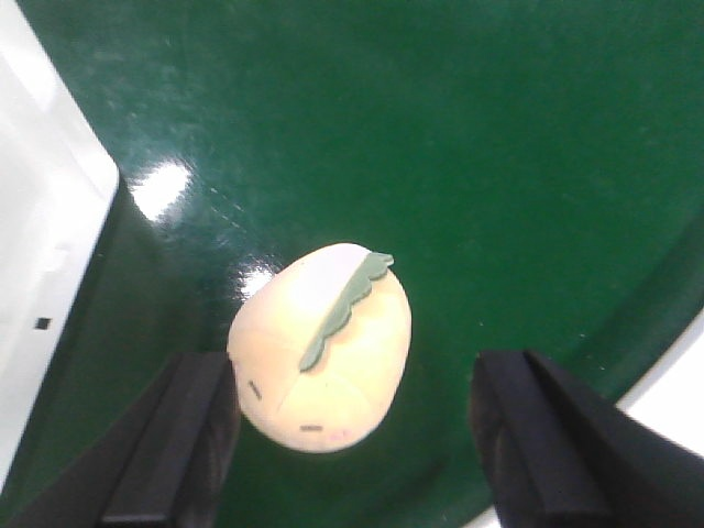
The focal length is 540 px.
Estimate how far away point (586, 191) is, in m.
0.340
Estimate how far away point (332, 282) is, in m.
0.239
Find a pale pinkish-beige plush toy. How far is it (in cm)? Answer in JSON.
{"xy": [319, 341], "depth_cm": 22.3}
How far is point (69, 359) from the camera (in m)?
0.282
